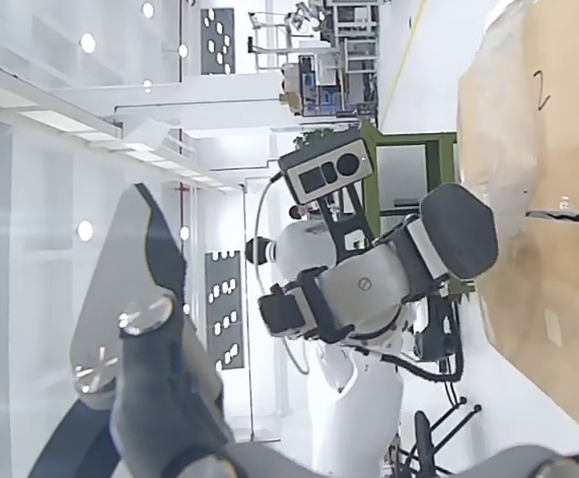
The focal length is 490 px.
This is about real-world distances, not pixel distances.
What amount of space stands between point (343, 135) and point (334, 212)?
0.062m

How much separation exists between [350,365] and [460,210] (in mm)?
216

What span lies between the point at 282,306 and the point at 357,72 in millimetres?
5699

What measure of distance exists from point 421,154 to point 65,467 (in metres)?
2.077

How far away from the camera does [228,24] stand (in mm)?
6310

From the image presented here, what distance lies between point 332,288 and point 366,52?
564.1cm

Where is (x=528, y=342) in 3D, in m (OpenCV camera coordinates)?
(0.164, 0.077, 0.327)

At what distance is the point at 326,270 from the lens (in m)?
0.321

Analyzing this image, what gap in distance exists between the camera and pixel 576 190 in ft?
0.731

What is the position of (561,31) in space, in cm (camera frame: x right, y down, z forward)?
(13.4, -10.3, 21.3)

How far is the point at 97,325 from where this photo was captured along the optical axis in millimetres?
101

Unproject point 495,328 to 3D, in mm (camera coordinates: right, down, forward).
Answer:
(170, 80, 402)

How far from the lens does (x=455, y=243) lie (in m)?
0.281

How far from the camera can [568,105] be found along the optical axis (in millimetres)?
215

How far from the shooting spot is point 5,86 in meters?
4.264

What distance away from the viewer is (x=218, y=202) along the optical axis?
7059 millimetres

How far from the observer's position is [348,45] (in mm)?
5476

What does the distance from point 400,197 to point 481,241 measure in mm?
1895
